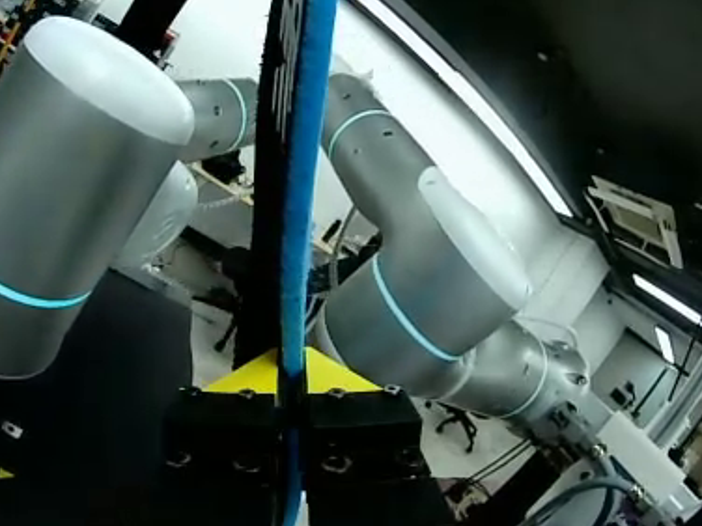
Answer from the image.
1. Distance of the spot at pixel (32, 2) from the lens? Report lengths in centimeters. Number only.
149.2
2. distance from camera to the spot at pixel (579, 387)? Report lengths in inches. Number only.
19.2
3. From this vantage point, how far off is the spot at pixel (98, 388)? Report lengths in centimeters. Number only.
54.0
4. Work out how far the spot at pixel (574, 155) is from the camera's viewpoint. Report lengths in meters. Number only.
3.744
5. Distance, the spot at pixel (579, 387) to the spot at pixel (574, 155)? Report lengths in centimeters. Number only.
410.7
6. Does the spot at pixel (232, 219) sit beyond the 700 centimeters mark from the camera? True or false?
False
